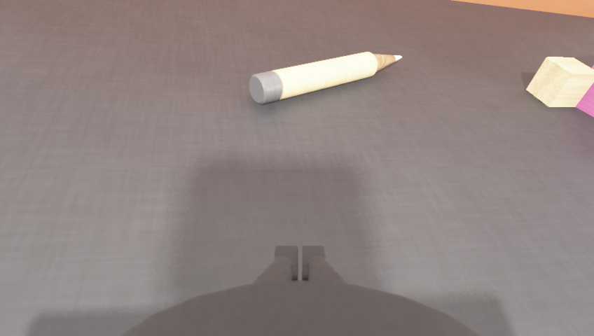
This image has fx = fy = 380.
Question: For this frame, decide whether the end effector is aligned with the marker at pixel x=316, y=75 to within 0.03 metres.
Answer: No.

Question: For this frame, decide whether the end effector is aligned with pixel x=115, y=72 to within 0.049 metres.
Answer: No.

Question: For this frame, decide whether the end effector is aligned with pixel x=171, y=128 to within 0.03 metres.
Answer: No.

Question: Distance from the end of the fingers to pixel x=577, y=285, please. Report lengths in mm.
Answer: 109 millimetres.

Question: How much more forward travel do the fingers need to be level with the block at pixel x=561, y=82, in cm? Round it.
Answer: 16 centimetres.

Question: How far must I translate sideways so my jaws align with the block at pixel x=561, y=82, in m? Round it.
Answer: Right 0.17 metres.

